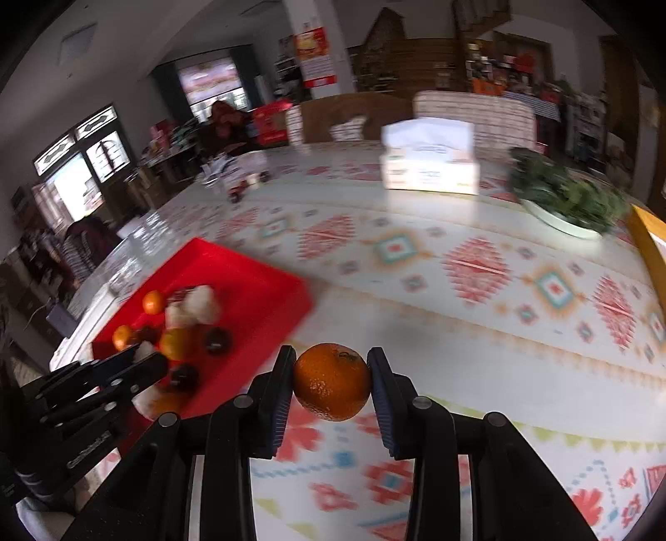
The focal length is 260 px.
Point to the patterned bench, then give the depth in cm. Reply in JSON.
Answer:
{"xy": [478, 325], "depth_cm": 18.0}

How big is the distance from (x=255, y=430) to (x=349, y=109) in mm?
918

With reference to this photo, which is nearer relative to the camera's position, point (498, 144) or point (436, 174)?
point (436, 174)

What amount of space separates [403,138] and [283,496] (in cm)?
42.5

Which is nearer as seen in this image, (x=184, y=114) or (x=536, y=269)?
(x=536, y=269)

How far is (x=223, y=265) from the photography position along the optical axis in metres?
0.313

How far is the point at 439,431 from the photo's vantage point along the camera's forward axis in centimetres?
6.1

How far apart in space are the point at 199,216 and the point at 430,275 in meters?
0.473

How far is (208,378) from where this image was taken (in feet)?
0.653

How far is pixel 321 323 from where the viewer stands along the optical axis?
22.0 centimetres

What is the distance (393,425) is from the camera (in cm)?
6.9

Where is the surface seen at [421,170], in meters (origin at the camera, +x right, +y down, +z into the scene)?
(0.127, -0.162, 0.311)

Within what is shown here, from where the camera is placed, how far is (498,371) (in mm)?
149

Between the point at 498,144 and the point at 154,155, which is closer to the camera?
the point at 498,144

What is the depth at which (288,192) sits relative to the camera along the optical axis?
0.437 metres

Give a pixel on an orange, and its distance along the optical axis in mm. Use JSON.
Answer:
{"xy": [331, 381], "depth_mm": 97}

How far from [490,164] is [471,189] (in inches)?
6.50

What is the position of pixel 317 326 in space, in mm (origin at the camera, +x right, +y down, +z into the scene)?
(-10, 33, 219)

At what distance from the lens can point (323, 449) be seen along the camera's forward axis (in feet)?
0.475

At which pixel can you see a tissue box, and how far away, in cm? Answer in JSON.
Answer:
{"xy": [431, 166], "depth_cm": 30.1}
